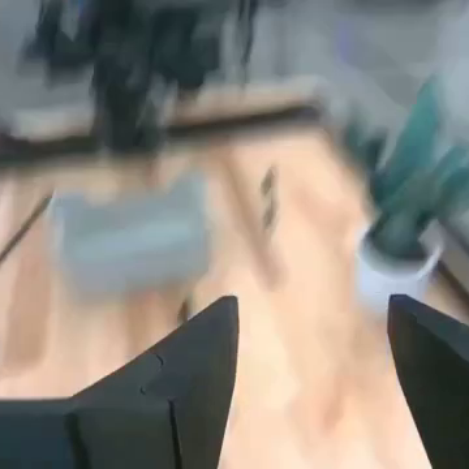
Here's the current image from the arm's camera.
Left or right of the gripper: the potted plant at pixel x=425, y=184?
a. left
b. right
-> b. right
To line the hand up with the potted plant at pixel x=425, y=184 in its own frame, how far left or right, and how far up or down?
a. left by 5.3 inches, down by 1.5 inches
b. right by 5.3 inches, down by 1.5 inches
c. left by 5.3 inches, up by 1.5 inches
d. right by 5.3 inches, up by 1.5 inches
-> b. right by 5.3 inches, down by 1.5 inches
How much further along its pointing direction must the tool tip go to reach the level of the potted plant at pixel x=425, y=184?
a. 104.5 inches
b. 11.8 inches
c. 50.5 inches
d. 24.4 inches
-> b. 11.8 inches
